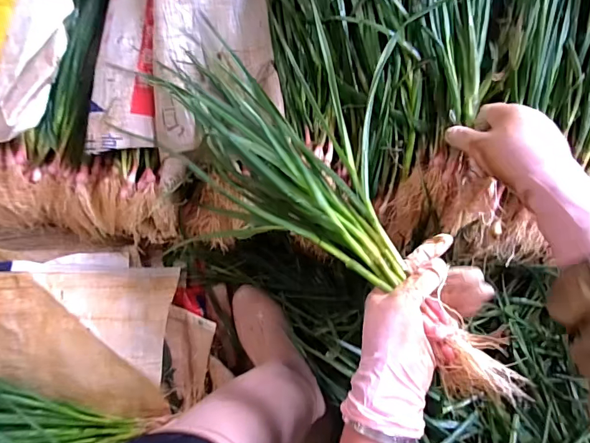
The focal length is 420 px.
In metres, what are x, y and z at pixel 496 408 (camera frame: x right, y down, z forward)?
(0.285, 0.265, 0.571)

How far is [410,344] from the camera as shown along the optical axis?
0.334 m

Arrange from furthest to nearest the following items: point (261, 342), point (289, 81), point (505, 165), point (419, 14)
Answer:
point (261, 342) > point (289, 81) > point (419, 14) > point (505, 165)

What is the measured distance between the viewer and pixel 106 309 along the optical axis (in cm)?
68.2

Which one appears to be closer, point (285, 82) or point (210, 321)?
point (285, 82)

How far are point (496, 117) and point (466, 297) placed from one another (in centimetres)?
19.2

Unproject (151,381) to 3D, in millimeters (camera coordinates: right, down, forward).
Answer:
(-223, 250, 672)

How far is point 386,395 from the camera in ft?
1.058

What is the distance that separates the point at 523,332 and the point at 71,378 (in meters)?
0.725

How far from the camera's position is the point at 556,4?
46.0 centimetres

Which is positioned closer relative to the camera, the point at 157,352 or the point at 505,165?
the point at 505,165

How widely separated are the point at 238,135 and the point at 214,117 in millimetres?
45

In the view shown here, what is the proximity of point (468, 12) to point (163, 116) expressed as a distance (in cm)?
40.8

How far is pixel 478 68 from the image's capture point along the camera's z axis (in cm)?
46.5

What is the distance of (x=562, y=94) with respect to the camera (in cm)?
49.0

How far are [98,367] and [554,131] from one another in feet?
2.340

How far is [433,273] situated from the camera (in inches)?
14.54

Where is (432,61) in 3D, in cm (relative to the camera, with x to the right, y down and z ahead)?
(16.0, -18.7, 47.7)

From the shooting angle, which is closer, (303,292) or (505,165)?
(505,165)

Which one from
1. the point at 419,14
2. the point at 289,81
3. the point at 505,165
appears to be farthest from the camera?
the point at 289,81

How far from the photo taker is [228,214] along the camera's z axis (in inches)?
24.55

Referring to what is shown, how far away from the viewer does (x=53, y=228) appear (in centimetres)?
77.9

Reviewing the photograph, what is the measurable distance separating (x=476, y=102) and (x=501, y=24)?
0.104 m
